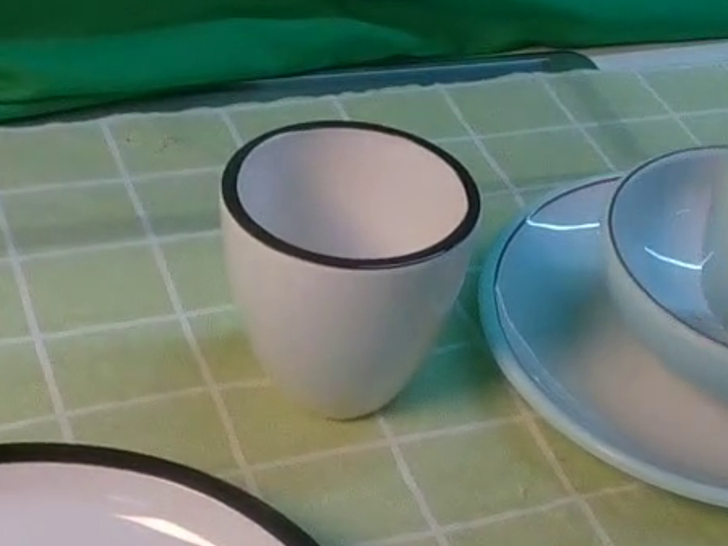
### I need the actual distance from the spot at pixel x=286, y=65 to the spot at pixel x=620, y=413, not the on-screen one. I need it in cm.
Looks like 24.5 centimetres.

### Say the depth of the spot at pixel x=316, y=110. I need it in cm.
Somewhere near 64.5 centimetres.

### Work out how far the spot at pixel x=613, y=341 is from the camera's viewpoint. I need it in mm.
Roughly 521 millimetres.

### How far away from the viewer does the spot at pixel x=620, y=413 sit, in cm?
It's about 49.0 centimetres away.

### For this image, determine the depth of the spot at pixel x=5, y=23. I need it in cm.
Around 60.6 centimetres.

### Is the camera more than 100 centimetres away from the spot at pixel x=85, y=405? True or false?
False.

